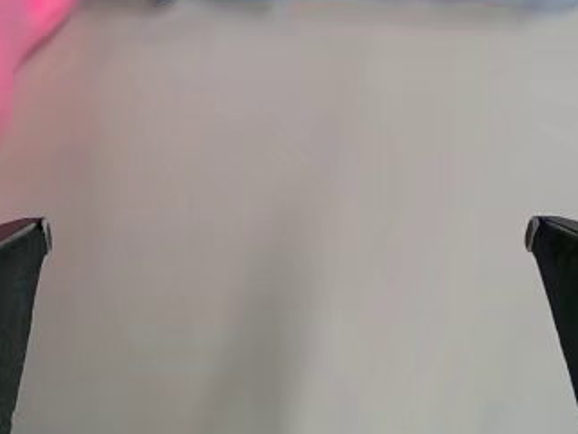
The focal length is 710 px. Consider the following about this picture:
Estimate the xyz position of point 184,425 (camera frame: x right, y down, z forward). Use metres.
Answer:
(-0.027, 0.053, 0.182)

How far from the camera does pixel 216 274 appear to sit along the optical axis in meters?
0.195

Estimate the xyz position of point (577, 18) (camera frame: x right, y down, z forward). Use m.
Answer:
(0.096, -0.066, 0.241)

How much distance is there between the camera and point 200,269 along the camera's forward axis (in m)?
0.195

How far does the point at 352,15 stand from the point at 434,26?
0.090ft

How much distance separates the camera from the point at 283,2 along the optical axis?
0.220 metres

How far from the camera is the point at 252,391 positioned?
7.43 inches

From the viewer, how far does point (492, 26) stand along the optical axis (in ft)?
0.763

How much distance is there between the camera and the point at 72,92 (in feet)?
0.651

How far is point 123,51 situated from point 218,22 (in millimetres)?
31

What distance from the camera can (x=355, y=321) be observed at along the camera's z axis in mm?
199

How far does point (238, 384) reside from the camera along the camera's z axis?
7.42 inches

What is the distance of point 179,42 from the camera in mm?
210

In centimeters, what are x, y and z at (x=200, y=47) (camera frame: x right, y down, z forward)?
(-2.7, -5.1, 21.1)
